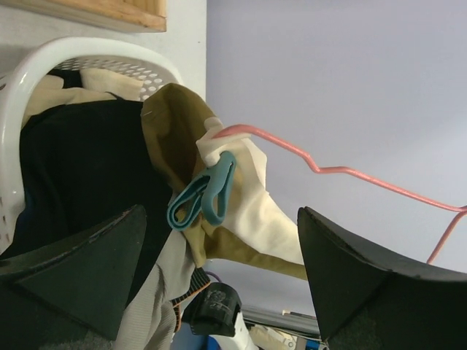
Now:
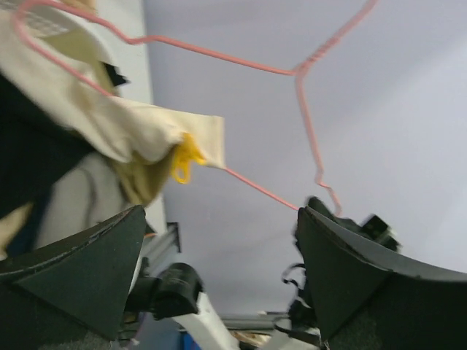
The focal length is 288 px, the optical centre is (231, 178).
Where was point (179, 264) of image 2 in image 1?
[222, 285]
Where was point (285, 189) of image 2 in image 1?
[335, 203]
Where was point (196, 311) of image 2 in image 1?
[233, 335]
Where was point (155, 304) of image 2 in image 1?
[194, 322]
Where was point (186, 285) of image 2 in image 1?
[228, 311]
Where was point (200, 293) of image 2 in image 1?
[237, 314]
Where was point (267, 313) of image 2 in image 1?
[291, 312]
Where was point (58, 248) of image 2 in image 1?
on the gripper
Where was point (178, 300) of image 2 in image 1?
[218, 324]
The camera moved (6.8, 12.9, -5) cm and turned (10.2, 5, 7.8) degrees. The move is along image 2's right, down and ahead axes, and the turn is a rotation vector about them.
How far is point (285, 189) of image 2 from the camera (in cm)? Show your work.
Match in image 1: (335, 203)
Lens distortion: small
Without the rotation = (335, 203) rotated by (-10.2, -5, -7.8) degrees = (316, 242)
Shift in y = 242 - 189 = 53 px
Pixels from centre = 242 - 178 = 64 px
Depth = (focal length * move down - pixels from centre * move ahead) / shift = (288 * 12.9 - 64 * (-5)) / 53 = (3715.2 - (-320)) / 53 = 4035.2 / 53 = 76.1 cm
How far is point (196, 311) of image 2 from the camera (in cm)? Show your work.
Match in image 1: (233, 335)
Lens distortion: small
Without the rotation = (233, 335) rotated by (-10.2, -5, -7.8) degrees = (234, 409)
Shift in y = 409 - 311 = 98 px
Pixels from centre = 409 - 178 = 231 px
Depth = (focal length * move down - pixels from centre * move ahead) / shift = (288 * 12.9 - 231 * (-5)) / 98 = (3715.2 - (-1155)) / 98 = 4870.2 / 98 = 49.7 cm
